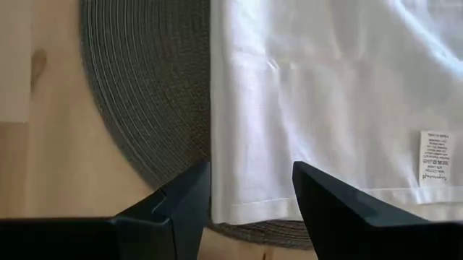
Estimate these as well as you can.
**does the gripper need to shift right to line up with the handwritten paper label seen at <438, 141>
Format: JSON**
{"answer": true}

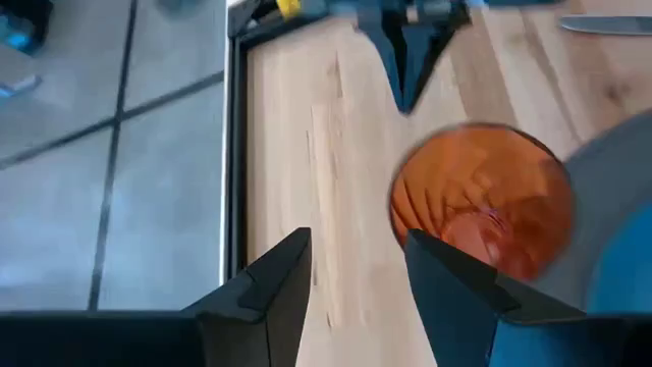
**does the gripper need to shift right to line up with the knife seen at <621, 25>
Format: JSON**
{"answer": true}

